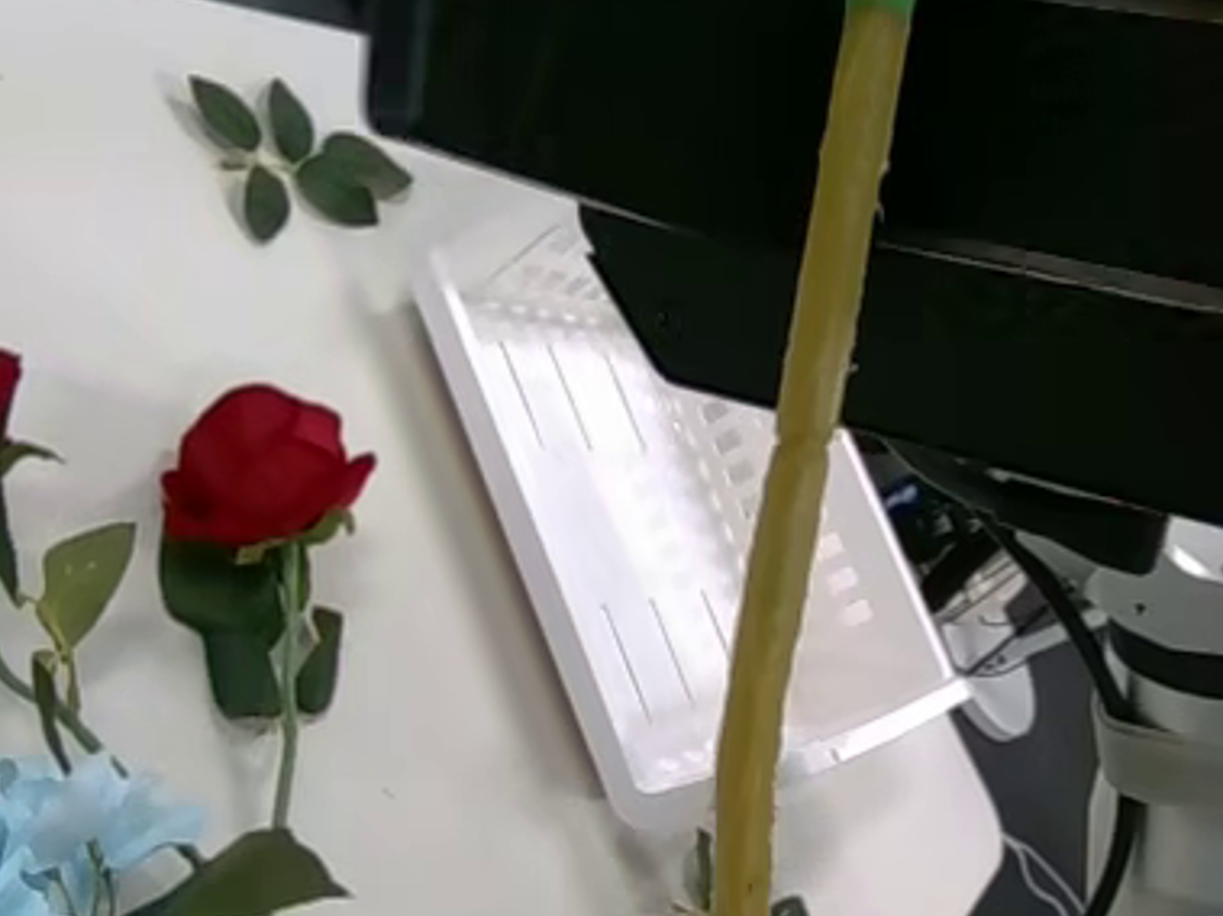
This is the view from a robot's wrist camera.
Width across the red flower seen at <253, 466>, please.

Around 3 inches

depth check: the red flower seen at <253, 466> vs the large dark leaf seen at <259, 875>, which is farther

The red flower

